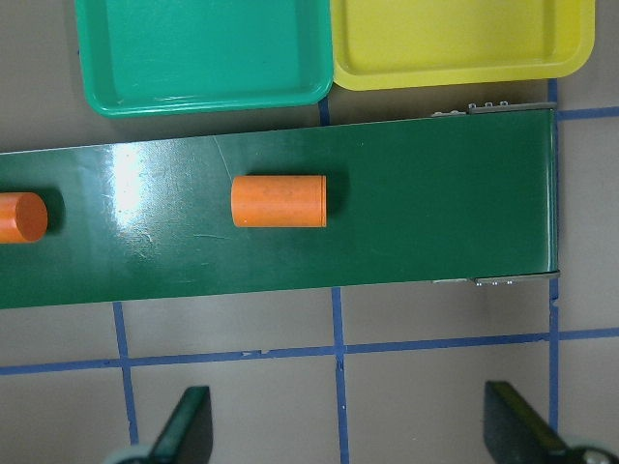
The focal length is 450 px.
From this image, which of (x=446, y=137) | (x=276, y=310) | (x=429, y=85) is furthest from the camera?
(x=276, y=310)

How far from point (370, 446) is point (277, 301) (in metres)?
0.205

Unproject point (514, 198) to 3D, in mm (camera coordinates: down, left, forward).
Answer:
(-31, -185, 411)

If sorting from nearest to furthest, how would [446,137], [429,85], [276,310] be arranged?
[446,137] → [429,85] → [276,310]

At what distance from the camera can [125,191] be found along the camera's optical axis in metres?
0.422

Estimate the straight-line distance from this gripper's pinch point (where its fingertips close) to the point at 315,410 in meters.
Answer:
0.389

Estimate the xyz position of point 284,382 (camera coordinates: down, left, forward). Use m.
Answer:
(0.172, 0.031, 0.515)

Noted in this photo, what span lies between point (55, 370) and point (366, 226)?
15.67 inches

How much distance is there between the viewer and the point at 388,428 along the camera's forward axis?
1.708 feet

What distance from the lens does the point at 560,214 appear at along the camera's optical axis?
482 millimetres

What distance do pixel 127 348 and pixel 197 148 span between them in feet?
0.837

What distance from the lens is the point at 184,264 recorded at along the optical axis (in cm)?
42.8

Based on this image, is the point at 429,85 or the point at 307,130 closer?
the point at 307,130

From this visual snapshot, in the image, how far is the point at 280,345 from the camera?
1.671 feet

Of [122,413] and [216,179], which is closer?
[216,179]

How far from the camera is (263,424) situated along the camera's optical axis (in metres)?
0.524

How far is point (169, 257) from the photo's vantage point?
427mm

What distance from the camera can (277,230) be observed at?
16.65 inches

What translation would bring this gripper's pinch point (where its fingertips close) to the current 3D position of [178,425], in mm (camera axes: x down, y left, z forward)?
(-6, 47, -40)

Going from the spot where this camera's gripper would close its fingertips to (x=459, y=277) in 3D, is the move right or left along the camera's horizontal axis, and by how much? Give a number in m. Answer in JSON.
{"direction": "right", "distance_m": 0.127}

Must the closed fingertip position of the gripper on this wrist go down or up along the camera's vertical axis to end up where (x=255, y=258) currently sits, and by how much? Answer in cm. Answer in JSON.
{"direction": "up", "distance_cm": 3.3}

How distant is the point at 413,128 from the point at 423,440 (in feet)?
1.172

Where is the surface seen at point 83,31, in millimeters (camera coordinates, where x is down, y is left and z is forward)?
(-201, 227, 447)

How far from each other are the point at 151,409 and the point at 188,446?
45.8 cm

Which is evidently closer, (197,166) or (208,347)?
(197,166)

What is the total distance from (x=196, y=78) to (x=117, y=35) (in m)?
0.093

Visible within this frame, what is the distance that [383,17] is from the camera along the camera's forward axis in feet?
1.496
